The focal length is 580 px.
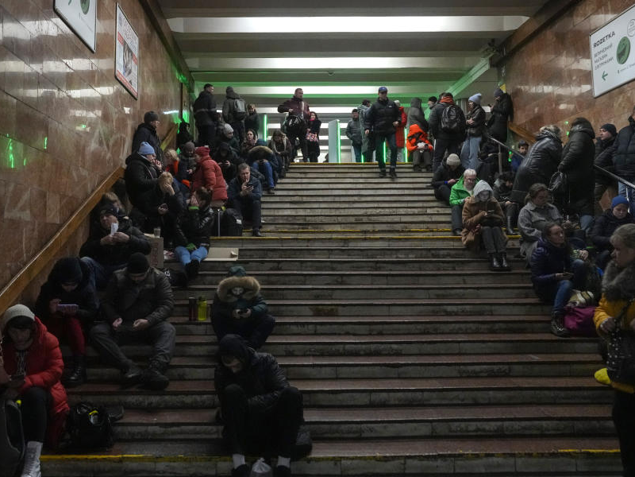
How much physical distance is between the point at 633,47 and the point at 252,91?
11914mm

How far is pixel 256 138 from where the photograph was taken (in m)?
12.4

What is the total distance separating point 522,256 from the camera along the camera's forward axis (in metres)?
7.58

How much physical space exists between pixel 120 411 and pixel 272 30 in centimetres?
1048

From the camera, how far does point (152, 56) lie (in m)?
10.9

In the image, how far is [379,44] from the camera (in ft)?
48.0

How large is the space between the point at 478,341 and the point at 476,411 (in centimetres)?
104

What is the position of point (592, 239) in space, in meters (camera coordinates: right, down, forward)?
(3.43, 0.02, 7.28)

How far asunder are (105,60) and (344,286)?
14.5 ft

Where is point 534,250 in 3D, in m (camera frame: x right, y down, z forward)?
(2.47, 0.13, 6.63)

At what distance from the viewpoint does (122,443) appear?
4.44 meters

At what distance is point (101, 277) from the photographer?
6.04 metres

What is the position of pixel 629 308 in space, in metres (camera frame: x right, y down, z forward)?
(1.77, 0.39, 3.32)

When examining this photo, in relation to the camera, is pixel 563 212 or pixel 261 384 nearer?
pixel 261 384

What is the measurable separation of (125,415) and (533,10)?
36.8ft

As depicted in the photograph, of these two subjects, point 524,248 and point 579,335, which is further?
point 524,248

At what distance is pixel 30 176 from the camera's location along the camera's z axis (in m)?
5.46

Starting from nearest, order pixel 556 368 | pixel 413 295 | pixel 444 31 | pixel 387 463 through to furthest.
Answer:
pixel 387 463 < pixel 556 368 < pixel 413 295 < pixel 444 31

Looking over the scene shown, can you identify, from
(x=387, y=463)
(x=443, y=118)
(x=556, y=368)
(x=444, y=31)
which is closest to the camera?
(x=387, y=463)

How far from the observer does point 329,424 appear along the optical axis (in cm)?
461

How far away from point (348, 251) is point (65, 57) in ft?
13.7

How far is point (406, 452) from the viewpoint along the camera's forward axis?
4.27 metres
